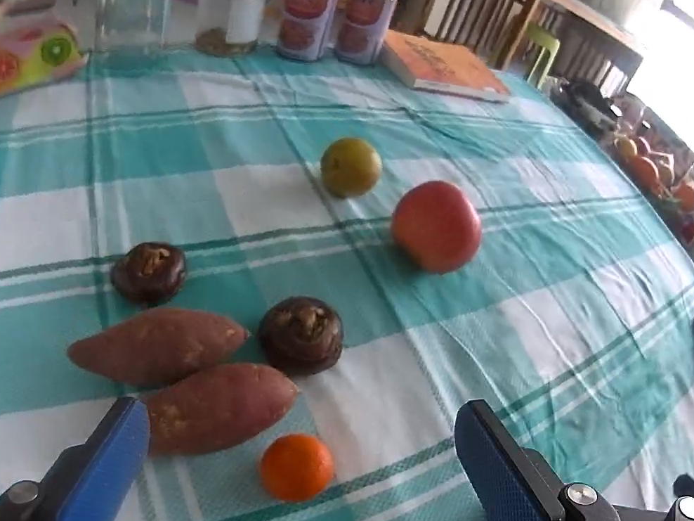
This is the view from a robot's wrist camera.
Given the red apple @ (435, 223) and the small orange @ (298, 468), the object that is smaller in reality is the small orange.
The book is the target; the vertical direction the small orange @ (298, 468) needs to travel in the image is up.
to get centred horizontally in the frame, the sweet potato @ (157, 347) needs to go right.
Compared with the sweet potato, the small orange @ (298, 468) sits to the right in the photo.
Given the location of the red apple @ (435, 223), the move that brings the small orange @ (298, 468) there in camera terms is 93 millimetres to the right, 127 millimetres up and 92 millimetres forward.
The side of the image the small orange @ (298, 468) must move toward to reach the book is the right.
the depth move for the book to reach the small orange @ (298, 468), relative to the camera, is closer
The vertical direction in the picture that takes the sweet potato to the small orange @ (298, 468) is down.
